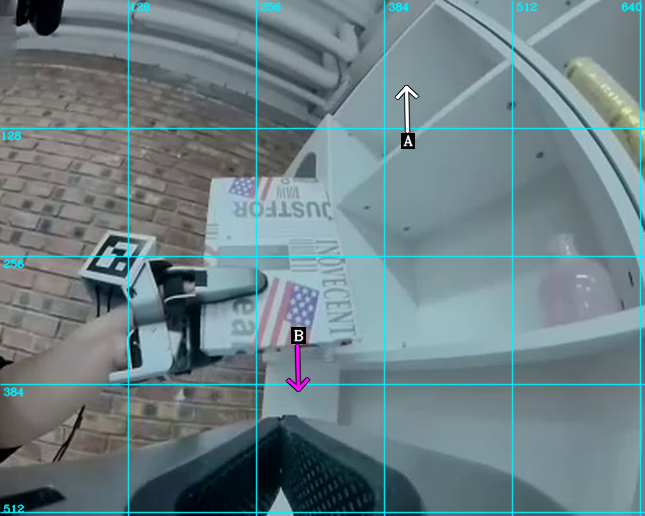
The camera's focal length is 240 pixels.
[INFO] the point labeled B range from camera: 61.1 cm
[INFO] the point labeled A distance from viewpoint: 57.2 cm
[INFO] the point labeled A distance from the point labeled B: 83.6 cm
